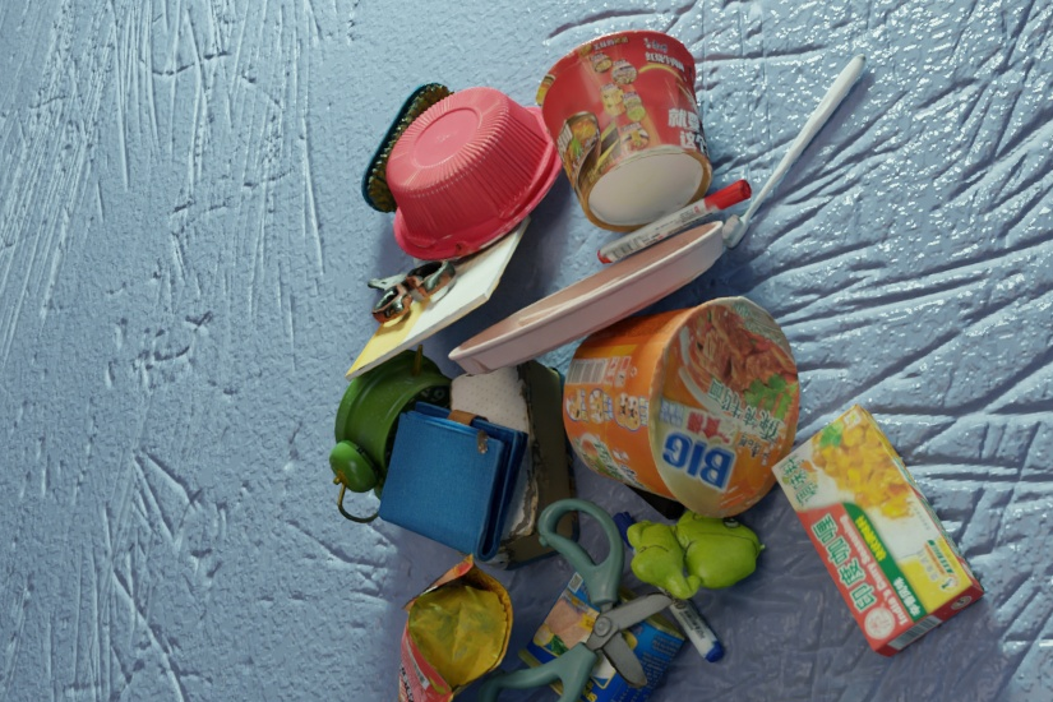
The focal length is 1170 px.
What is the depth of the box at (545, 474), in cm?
96.7
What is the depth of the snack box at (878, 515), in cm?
77.6
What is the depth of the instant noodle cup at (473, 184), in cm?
108.4
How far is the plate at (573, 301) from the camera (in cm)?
88.9
